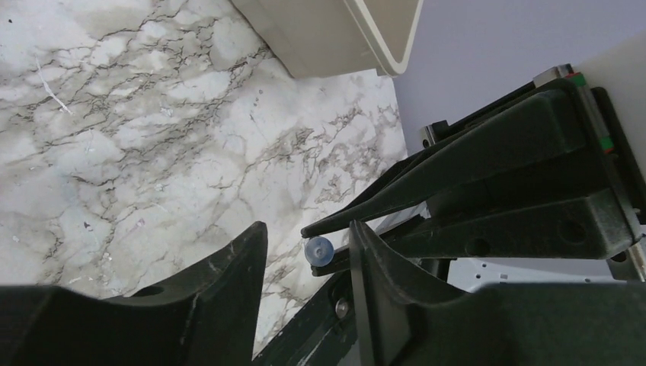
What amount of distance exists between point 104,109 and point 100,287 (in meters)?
0.138

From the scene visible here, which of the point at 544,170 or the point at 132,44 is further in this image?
the point at 132,44

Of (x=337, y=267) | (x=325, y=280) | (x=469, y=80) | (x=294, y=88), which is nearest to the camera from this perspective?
(x=337, y=267)

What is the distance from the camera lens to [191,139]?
0.314 meters

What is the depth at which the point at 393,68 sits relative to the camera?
33.2 cm

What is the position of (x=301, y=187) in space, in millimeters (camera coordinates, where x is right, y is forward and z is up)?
(-33, 436, -1)

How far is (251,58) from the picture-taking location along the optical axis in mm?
375

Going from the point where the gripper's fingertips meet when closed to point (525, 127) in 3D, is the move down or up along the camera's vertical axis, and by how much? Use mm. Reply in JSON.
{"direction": "up", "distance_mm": 39}

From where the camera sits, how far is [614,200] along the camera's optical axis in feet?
0.347

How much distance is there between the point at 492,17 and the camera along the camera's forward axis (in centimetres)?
56.1

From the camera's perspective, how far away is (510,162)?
118 millimetres

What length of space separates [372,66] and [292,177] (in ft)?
0.546

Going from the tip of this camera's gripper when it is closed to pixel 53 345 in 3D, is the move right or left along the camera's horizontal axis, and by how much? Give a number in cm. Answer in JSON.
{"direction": "left", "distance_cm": 1.8}

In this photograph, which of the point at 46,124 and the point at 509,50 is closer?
the point at 46,124

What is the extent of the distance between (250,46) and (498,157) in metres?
0.331

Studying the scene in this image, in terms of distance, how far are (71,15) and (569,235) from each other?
331 millimetres

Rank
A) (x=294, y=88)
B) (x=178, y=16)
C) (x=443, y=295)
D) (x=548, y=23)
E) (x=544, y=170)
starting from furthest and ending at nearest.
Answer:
(x=548, y=23)
(x=294, y=88)
(x=178, y=16)
(x=544, y=170)
(x=443, y=295)

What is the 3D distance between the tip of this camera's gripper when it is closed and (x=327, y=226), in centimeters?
1.2

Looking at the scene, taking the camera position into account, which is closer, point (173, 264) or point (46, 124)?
point (46, 124)

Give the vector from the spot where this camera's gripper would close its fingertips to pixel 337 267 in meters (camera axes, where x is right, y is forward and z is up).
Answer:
(0.013, 0.014, -0.021)

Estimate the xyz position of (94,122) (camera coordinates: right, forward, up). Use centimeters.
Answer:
(-17.7, 24.9, 4.9)

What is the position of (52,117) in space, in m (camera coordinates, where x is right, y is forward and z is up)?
(-0.192, 0.229, 0.049)

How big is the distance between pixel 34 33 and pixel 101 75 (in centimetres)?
4.3

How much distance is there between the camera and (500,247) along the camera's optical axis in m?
0.127

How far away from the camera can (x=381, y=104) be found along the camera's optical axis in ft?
2.057

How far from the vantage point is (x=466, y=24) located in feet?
1.922

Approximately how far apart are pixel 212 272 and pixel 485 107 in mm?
137
